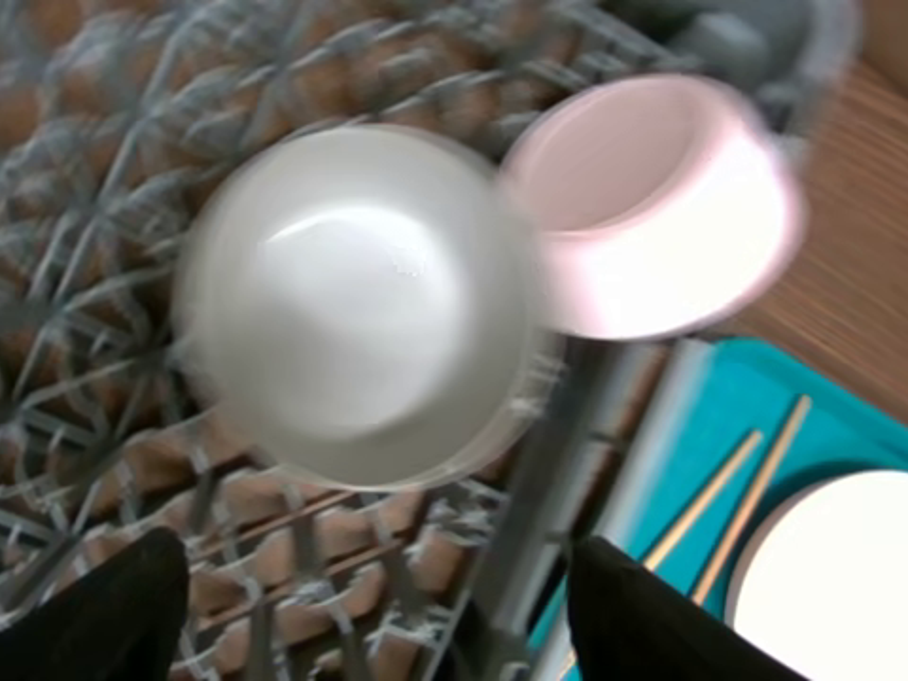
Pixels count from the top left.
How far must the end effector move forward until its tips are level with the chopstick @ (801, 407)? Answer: 25.2 centimetres
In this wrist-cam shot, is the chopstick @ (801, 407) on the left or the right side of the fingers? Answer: right
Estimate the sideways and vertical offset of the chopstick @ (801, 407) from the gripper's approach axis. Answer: right: 26.1 centimetres and down: 13.1 centimetres
